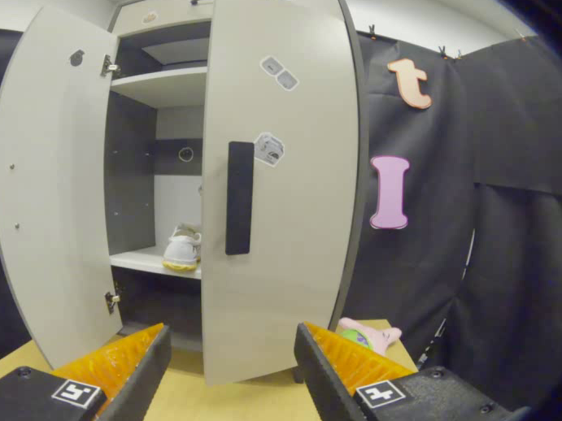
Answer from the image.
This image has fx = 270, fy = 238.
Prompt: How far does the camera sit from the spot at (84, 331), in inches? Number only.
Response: 12.5

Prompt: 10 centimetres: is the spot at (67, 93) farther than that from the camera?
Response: Yep

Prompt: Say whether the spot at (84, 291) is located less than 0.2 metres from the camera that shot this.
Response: Nope

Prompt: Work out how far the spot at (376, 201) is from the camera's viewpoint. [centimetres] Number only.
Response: 84.5

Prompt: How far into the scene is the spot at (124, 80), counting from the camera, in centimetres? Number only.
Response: 35.9

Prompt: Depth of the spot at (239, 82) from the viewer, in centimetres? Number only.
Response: 27.8

